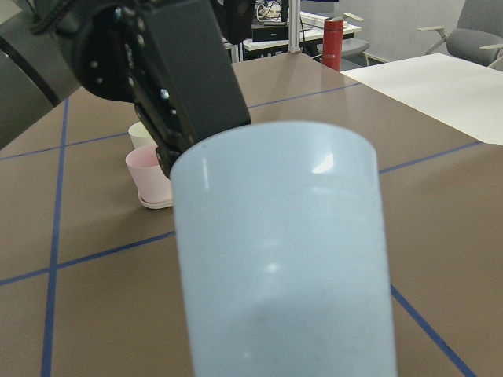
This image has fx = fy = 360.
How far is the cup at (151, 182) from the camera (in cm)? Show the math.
Physical span ≈ 10.5 cm
Edges: (139, 148), (160, 207)
Apparent span = sqrt((160 - 139)^2 + (207 - 148)^2) = 63 px
Depth = focal length * physical span / apparent span = 360 * 10.5 / 63 = 60.0 cm
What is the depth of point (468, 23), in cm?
231.5
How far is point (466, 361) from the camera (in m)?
0.37
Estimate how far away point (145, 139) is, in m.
0.65
